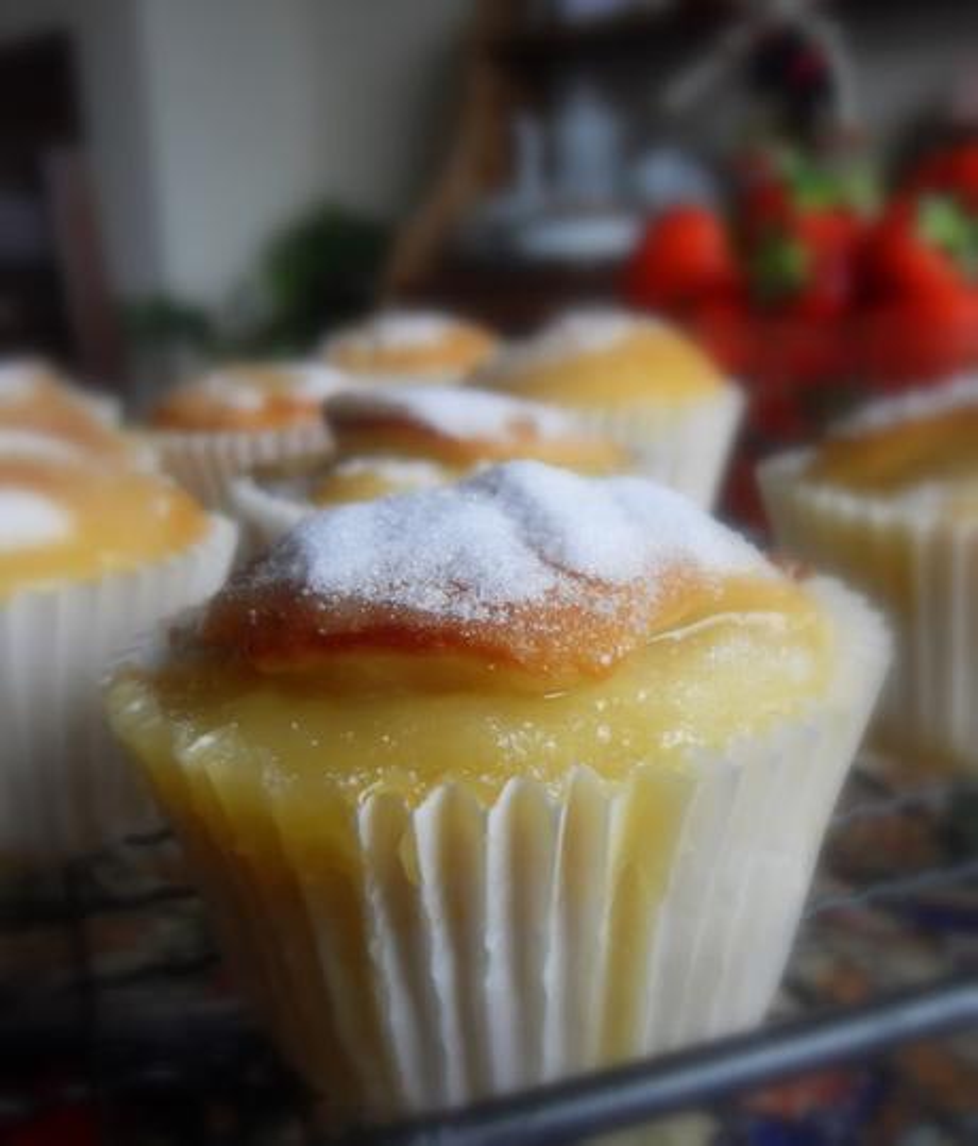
Could you estimate how far the cupcake seen at (x=504, y=781) is from the camera? Tell me briefly. Maybe 211mm.
Where along the depth axis is the pleated paper cup seen at (x=509, y=902), counting from the camera? Tell me briefly. Somewhere near 217mm.
Quick check: width of the cupcake seen at (x=504, y=781)? Answer in a sentence. My estimate is 70mm.
